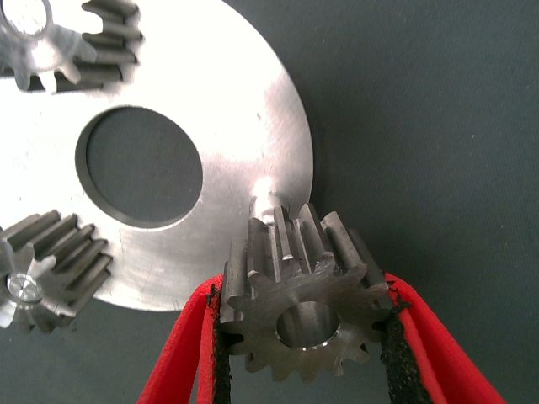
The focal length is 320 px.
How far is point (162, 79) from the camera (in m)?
0.119
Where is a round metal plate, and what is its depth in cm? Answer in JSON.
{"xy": [208, 73], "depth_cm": 11.8}
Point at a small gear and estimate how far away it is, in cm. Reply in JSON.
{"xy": [306, 300], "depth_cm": 7.6}
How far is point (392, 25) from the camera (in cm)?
11.9
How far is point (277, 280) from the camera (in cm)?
7.3
